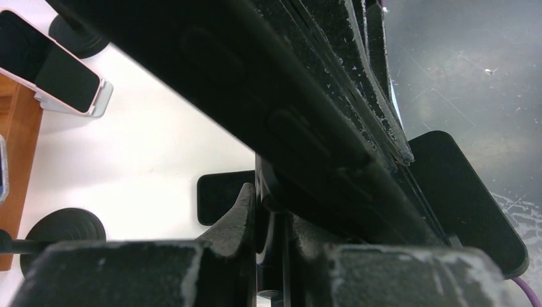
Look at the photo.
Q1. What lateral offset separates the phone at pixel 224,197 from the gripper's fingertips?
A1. 7.2 centimetres left

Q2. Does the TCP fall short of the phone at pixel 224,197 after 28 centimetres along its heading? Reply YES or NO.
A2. NO

